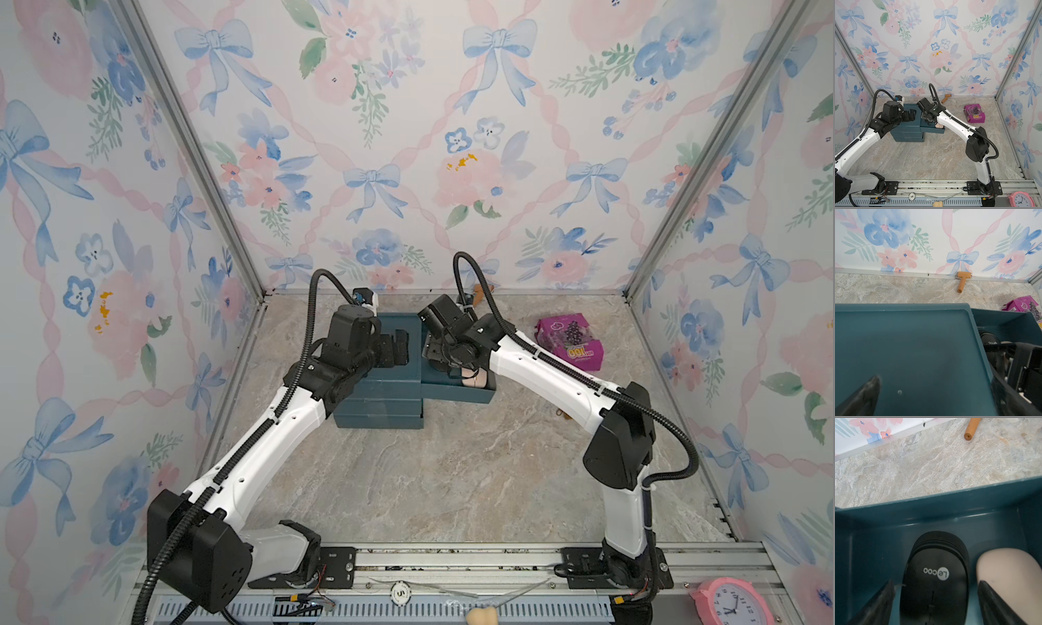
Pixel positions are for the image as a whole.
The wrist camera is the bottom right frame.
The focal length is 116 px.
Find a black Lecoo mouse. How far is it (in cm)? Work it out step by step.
Pixel: (936, 579)
Edges: (903, 577), (968, 577)
Size in pixels = 968 - 903 = 65 px
Actual size ≈ 5.6 cm
Distance from the camera = focal length · actual size / size in pixels = 116 · 5.6 / 65 = 10.0 cm
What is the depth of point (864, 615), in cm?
6.2
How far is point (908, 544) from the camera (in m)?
0.131
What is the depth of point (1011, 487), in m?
0.085
